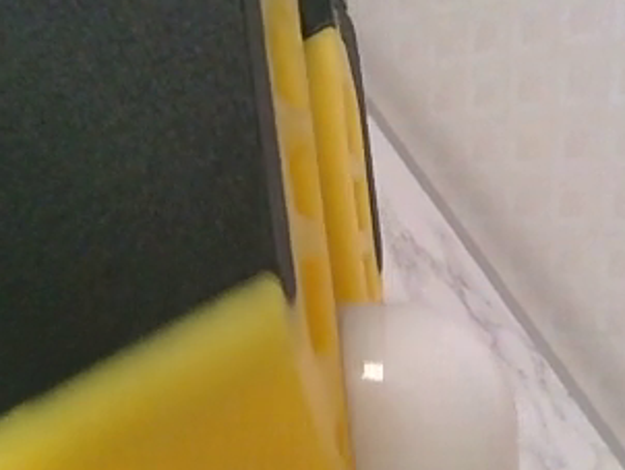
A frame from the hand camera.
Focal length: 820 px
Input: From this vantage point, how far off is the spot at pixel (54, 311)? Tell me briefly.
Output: The camera is separated from the spot at pixel (54, 311) by 69 millimeters.
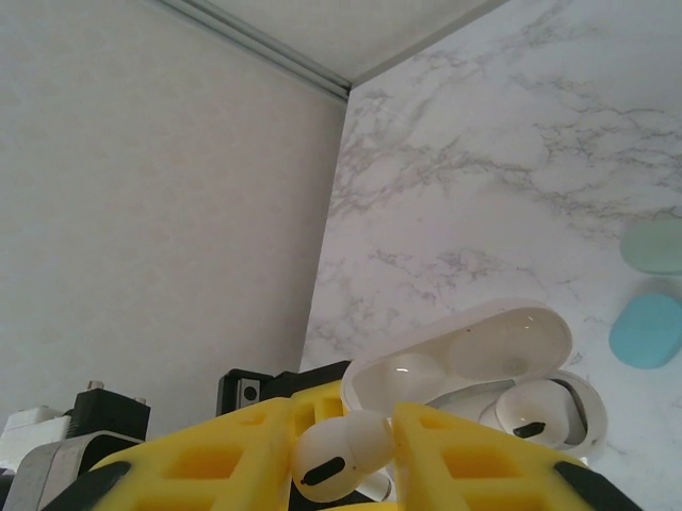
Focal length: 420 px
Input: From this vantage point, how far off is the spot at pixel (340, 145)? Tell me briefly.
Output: The camera is separated from the spot at pixel (340, 145) by 797 millimeters.
